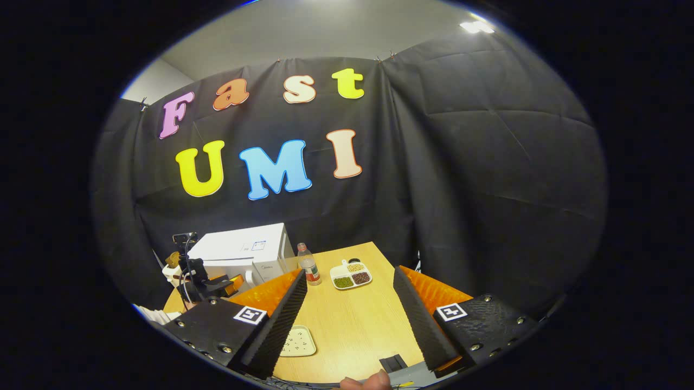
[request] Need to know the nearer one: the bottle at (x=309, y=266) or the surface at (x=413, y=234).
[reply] the bottle at (x=309, y=266)
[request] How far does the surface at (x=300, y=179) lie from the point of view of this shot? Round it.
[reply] ~0.84 meters
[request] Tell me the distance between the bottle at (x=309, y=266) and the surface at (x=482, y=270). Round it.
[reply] ~0.74 meters
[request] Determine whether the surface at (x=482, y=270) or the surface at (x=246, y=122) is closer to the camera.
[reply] the surface at (x=482, y=270)
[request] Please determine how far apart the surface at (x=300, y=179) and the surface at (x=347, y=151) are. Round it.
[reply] ~0.30 meters
